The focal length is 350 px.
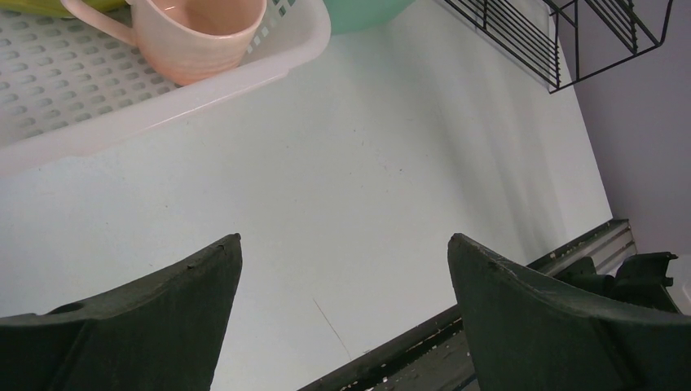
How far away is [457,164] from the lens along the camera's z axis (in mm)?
487

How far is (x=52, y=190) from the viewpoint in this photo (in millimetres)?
249

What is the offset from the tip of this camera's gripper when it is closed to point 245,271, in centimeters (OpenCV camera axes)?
(-8.9, 4.8, 16.1)

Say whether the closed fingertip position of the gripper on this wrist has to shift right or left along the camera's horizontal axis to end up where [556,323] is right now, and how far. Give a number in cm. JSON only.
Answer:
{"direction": "right", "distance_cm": 4.5}

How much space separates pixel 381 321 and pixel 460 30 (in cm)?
45.3

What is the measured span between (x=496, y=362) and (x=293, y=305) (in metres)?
0.25

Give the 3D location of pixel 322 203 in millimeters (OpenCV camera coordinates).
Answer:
(-27, 7, 364)

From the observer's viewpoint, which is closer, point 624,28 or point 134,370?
point 134,370

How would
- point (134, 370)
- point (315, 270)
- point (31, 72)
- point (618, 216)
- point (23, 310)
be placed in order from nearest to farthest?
point (134, 370) < point (23, 310) < point (31, 72) < point (315, 270) < point (618, 216)

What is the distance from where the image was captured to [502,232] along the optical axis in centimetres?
51.3

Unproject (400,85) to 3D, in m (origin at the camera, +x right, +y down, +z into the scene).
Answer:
(0.068, -0.144, 0.454)

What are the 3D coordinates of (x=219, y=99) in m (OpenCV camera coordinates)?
(-0.080, -0.060, 0.217)

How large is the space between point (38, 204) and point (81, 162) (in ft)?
0.13

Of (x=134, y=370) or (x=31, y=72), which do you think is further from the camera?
(x=31, y=72)

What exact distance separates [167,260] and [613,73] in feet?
2.85

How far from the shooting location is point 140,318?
0.08 m

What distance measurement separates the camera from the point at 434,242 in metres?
0.44

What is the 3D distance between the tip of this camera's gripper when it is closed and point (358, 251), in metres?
0.23

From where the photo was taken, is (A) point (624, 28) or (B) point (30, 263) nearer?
(B) point (30, 263)

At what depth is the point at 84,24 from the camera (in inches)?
10.82

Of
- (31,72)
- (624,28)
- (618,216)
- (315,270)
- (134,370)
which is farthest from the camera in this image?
(618,216)

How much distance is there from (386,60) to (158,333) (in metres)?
0.43

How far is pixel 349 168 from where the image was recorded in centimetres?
39.0

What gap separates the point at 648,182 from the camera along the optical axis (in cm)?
70.2

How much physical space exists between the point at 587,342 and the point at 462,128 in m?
0.48

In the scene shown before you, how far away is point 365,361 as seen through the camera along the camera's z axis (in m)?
0.36

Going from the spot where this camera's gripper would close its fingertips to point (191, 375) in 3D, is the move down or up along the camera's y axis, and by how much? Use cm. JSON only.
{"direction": "down", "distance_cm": 3.3}
